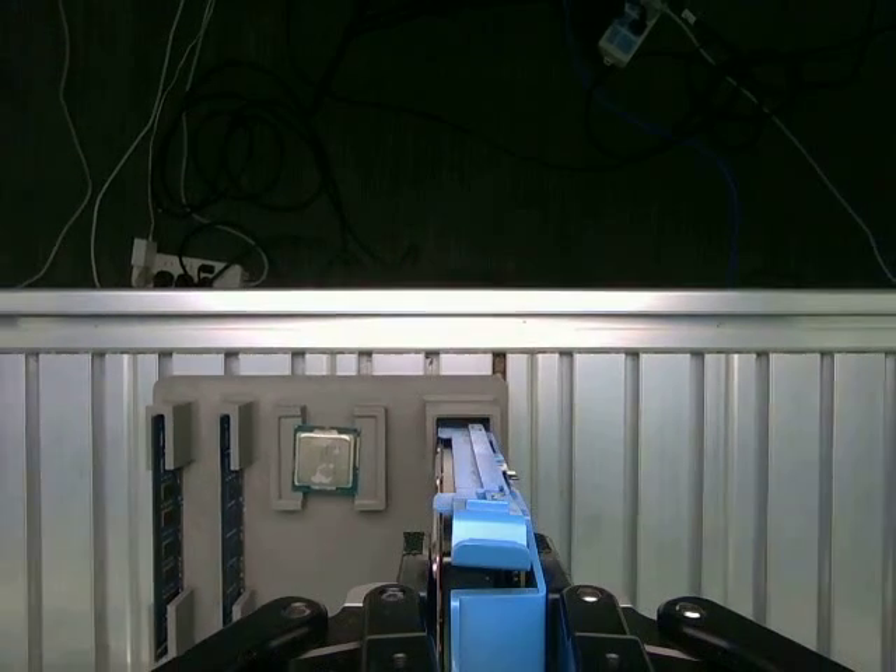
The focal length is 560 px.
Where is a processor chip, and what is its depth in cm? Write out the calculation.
Position in the image: (325, 455)
Endpoints: (294, 458), (356, 461)
Size in pixels = √((356 - 294)² + (461 - 458)²) = 62 px
Real size ≈ 3.5 cm
Depth = focal length × real size / size in pixels = 560 × 3.5 / 62 = 31.6 cm
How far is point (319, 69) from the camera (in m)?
1.159
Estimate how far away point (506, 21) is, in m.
1.160
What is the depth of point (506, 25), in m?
1.161
